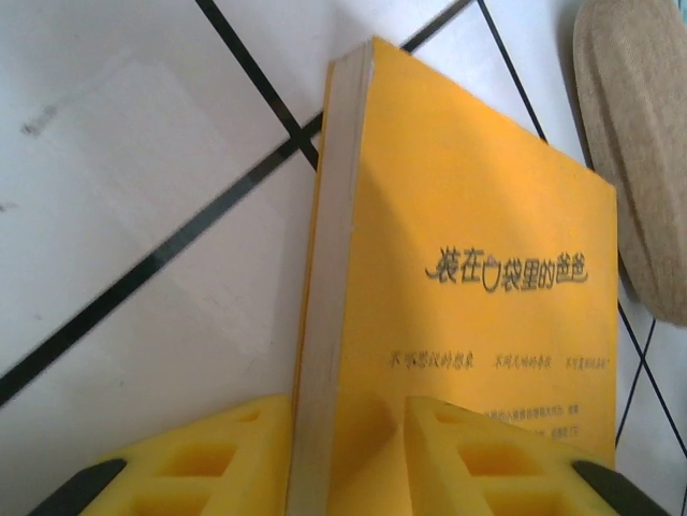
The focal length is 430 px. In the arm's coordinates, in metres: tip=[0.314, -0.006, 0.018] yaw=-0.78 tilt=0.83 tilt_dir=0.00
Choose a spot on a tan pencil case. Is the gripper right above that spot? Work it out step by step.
Tan pencil case: pixel (639, 162)
Spot straight below the gripper: (347, 415)
Gap right in the picture ≈ 0.135 m
Gap up in the picture ≈ 0.079 m
Picture right, in the arm's axes = (cos(yaw), sin(yaw)) = (cos(-0.78), sin(-0.78)) = (0.711, -0.703)
Picture up, in the arm's axes = (-sin(yaw), cos(yaw)) = (0.703, 0.711)
Move = gap right * picture right + gap up * picture up = 0.135 * (0.711, -0.703) + 0.079 * (0.703, 0.711) = (0.152, -0.039) m
New position = tip + move = (0.314, -0.006) + (0.152, -0.039) = (0.466, -0.045) m
Distance to move = sqrt(0.152^2 + (-0.039)^2) = 0.157 m
Lined up (within 0.02 m)? 0.157 >= 0.02, so no
